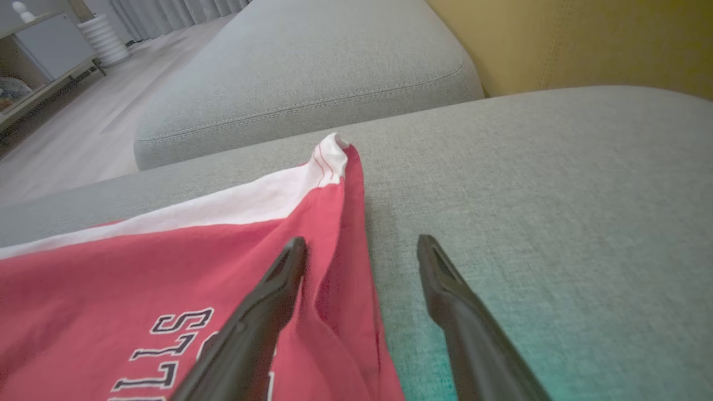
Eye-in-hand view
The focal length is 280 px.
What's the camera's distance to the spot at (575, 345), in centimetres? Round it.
It's roughly 10 cm from the lens.

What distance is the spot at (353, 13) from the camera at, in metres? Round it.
Depth: 0.51 m.

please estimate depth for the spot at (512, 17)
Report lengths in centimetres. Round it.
Close to 34 cm.

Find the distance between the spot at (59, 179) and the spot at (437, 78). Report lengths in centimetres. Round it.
Just about 163 cm.

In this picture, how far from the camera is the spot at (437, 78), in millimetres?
Roughly 364 mm.

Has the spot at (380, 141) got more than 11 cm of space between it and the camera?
Yes.

